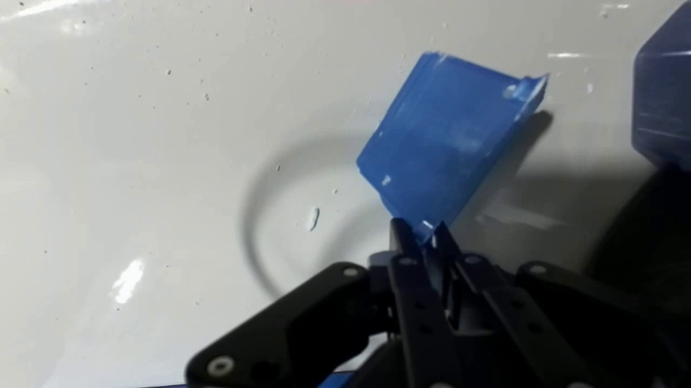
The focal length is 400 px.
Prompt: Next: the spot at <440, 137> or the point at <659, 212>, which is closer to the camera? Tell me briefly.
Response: Looks like the spot at <440, 137>.

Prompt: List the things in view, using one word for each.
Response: gripper, surface, shadow, crumbs

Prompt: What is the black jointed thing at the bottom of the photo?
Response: A robot gripper

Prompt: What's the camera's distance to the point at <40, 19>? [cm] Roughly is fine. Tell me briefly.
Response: The depth is 17 centimeters.

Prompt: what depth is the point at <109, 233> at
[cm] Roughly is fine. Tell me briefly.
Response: 20 centimeters from the camera.

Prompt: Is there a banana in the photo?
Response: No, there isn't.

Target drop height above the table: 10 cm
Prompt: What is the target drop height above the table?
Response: The target drop height is 10 cm above the table.

